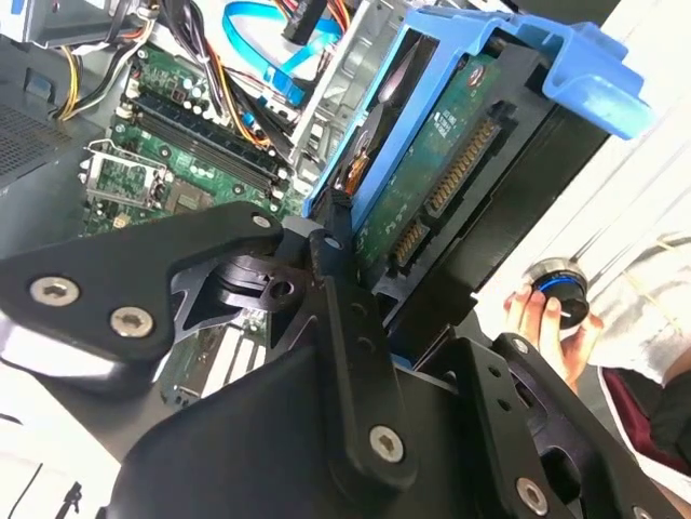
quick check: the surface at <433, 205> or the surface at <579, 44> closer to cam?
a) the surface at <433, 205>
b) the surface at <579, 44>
b
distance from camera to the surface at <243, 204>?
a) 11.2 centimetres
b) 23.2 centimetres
a
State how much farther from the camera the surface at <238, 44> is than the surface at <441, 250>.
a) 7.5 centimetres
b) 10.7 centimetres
b
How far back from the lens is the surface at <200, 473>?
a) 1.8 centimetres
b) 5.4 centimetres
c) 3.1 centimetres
b
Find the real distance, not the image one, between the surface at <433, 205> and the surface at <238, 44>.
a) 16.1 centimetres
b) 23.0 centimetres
a
